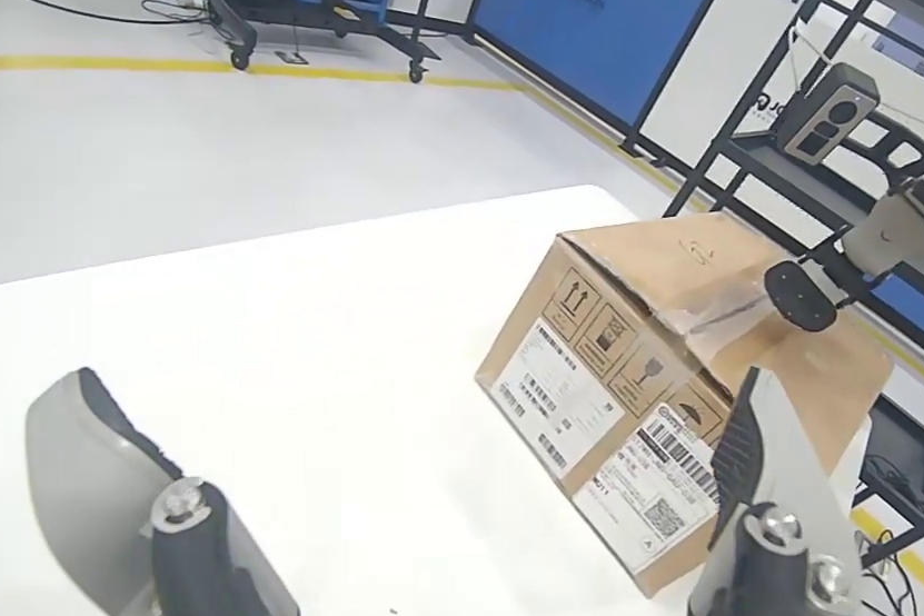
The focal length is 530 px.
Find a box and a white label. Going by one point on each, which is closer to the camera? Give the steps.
Box: pixel (621, 357), depth ~ 37.7 cm
White label: pixel (556, 403), depth ~ 42.8 cm
Compare the depths: 37.7 < 42.8
Closer: box
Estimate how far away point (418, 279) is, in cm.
55.9
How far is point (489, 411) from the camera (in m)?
0.47
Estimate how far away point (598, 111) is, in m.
3.41
